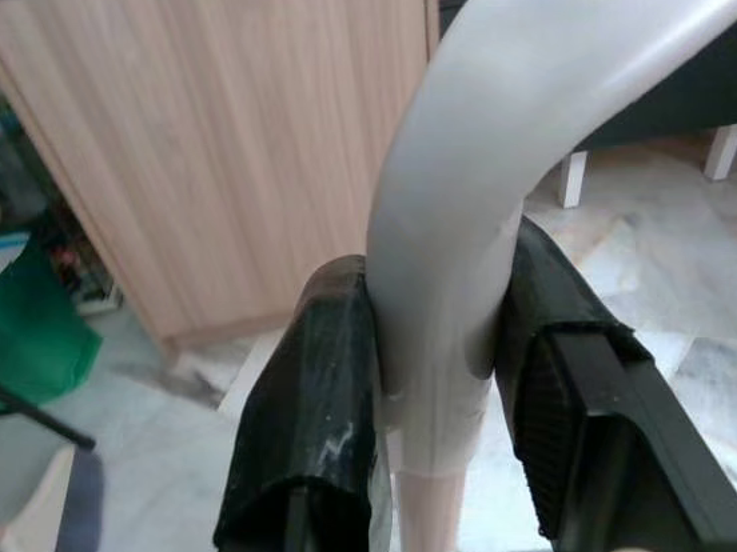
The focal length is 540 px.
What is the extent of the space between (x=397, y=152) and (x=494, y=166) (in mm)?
11

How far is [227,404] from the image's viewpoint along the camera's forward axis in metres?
0.98

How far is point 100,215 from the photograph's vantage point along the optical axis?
831 mm

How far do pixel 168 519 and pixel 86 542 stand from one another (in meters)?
0.12

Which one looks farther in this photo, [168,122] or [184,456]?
[184,456]

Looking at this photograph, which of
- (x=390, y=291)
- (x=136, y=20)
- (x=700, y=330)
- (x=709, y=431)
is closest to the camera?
(x=390, y=291)

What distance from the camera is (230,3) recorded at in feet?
2.17

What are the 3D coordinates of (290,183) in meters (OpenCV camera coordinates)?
(-0.122, -0.146, 0.847)

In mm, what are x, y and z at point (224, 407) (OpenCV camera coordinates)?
(-258, 236, 981)

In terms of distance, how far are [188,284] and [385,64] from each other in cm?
49.8

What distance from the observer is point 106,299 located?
1164 millimetres

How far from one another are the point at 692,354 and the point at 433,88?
106.7cm

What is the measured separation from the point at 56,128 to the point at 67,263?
1.525ft

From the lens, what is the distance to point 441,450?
101 millimetres

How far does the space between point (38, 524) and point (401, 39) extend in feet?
2.66

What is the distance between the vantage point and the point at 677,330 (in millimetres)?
991

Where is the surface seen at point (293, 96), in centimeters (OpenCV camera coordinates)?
(-10.5, -25.2, 75.4)

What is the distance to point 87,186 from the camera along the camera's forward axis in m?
0.80

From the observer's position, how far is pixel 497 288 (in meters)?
0.07

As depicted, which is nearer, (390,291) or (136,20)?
(390,291)

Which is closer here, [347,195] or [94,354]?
[347,195]

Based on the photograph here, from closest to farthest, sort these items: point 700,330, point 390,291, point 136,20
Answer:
point 390,291
point 136,20
point 700,330

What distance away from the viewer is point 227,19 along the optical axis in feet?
2.21
